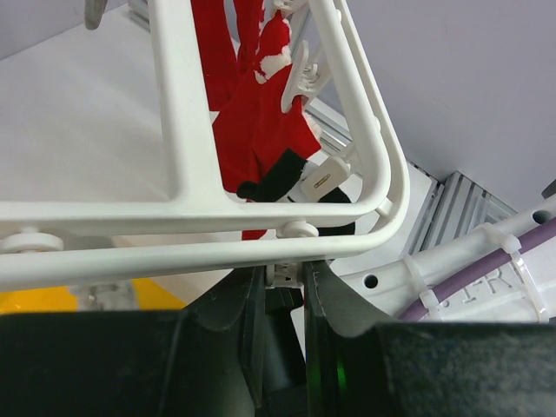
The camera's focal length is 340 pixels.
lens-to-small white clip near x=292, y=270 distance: 128 mm.
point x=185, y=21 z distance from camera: 115 mm.
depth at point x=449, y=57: 573 mm.
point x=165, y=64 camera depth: 106 mm.
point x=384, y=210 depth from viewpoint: 139 mm.
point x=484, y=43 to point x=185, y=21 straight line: 583 mm.
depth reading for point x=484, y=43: 533 mm.
